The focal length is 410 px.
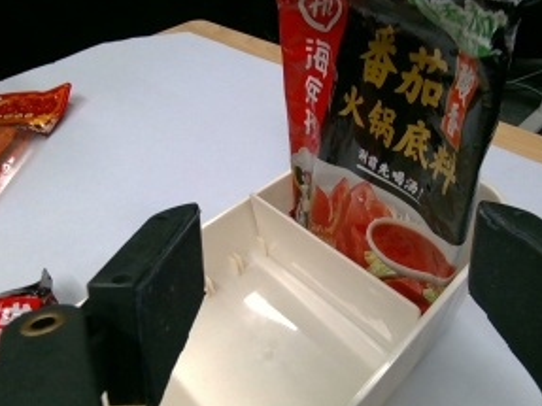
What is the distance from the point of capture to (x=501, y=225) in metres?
0.083

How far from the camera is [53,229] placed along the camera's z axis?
34.4 cm

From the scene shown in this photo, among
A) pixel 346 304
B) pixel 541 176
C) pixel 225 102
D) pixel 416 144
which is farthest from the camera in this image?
pixel 225 102

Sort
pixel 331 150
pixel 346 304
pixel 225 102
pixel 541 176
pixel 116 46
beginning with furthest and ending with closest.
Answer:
pixel 116 46 → pixel 225 102 → pixel 541 176 → pixel 346 304 → pixel 331 150

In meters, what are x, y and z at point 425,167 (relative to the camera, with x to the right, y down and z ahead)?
(0.065, -0.015, 0.167)

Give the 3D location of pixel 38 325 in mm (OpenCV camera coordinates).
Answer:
(-36, 19, 67)

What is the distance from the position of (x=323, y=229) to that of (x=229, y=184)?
0.456 ft

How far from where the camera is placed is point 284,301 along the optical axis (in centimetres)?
26.8

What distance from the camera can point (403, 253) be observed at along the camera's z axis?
0.191m

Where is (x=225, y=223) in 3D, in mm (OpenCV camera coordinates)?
(-28, 13, 264)

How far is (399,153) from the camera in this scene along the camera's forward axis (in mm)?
175

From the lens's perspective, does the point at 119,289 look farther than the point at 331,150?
No

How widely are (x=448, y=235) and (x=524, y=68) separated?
2056 millimetres

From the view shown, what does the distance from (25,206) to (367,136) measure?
31.4cm

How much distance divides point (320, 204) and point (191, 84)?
1.083 feet

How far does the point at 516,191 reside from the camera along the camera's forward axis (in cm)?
32.8

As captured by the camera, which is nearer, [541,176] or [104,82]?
[541,176]

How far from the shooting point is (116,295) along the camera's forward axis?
0.219 feet

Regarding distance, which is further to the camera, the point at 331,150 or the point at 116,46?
the point at 116,46

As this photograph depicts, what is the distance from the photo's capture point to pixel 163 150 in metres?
0.413

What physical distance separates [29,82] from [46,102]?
9.3cm

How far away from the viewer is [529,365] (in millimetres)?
75

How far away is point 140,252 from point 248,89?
43.8 cm
